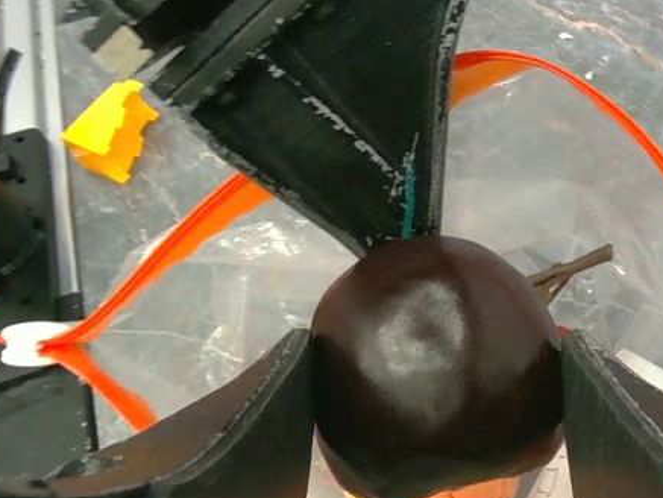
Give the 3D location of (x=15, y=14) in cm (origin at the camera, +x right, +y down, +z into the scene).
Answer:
(-26.2, -19.8, 61.4)

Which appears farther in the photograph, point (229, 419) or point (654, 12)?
point (654, 12)

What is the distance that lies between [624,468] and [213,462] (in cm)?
5.6

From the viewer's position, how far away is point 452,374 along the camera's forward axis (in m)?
0.126

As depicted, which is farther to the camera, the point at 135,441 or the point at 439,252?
the point at 439,252

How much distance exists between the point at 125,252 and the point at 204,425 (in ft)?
1.233

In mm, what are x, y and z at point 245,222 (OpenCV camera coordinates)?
(-24, -7, 196)

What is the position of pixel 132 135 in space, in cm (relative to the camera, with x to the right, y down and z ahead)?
(-13.5, -7.9, 49.2)

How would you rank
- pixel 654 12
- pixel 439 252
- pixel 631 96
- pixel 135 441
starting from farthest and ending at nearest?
pixel 654 12 > pixel 631 96 > pixel 439 252 > pixel 135 441

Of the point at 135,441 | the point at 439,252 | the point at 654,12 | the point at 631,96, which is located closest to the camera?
the point at 135,441

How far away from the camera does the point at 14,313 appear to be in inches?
16.81

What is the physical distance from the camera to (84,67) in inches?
22.04

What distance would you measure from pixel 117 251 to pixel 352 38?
0.343 meters

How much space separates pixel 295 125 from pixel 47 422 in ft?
0.995

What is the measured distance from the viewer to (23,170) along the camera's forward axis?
1.622ft

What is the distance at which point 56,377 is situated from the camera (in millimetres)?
405

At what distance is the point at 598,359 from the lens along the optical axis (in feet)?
0.372

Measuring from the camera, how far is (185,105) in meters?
0.146

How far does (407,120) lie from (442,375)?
2.45 inches

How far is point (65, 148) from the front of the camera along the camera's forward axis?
0.515m

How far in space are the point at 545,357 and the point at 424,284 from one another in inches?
1.19

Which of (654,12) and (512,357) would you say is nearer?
(512,357)

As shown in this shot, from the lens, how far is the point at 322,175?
0.163 metres
